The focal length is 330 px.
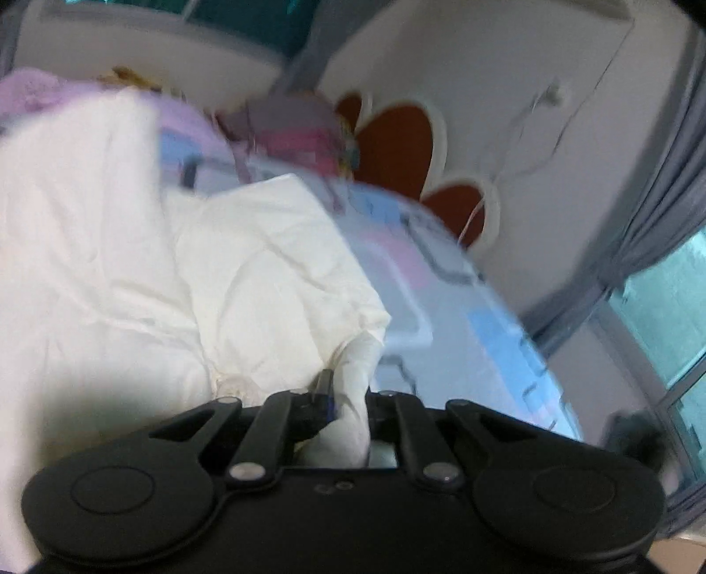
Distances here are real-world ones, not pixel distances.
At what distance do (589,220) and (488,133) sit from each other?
584mm

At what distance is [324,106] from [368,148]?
350 mm

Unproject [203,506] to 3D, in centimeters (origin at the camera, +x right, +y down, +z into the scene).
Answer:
(-2.6, 3.7, 4.6)

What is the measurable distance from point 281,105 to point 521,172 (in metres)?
1.210

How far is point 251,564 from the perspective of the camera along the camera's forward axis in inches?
1.42

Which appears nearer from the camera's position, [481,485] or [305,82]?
[481,485]

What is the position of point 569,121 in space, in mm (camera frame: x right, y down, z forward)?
(868, -693, 920)

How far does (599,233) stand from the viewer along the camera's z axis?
868 millimetres

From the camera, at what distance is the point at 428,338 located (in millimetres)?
534

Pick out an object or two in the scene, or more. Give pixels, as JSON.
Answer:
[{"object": "cream garment", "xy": [246, 265]}]

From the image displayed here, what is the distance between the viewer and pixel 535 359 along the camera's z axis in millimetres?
744

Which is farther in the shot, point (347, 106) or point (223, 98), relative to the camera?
point (347, 106)

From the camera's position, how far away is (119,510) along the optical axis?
3.9 centimetres

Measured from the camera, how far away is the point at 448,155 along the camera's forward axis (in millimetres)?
1340

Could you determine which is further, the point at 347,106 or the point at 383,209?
the point at 347,106

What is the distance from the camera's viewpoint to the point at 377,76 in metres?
1.711

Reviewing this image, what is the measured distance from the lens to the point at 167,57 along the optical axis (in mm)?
1192

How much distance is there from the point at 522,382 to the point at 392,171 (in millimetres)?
1200
